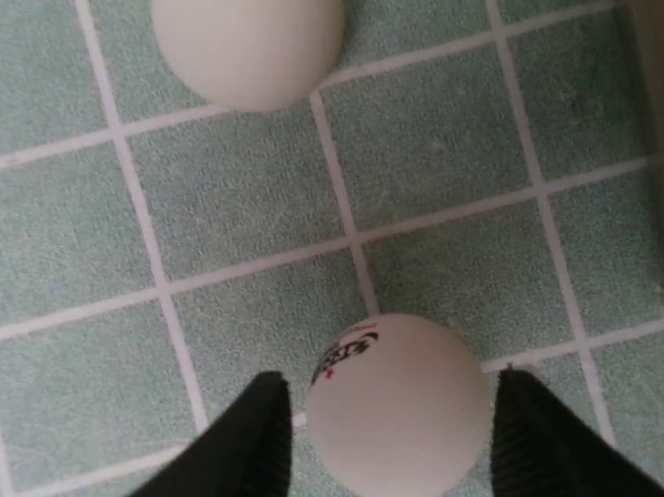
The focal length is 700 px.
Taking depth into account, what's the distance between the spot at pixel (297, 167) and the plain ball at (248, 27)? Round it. In the real scene, the spot at pixel (297, 167) and the plain ball at (248, 27) are separated by 4cm, point to point.
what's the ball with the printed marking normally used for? It looks like a ping-pong ball, which is normally used for playing table tennis.
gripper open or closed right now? It's open, with a clear gap between the two fingers.
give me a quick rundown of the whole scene Two white balls sit on a green surface with a grid of pale lines, one at the top and one near the bottom with dark and red print on it. Two dark, blurry gripper fingers come in from the bottom edge, on either side of the lower ball. Part of a brownish object shows at the upper right edge.
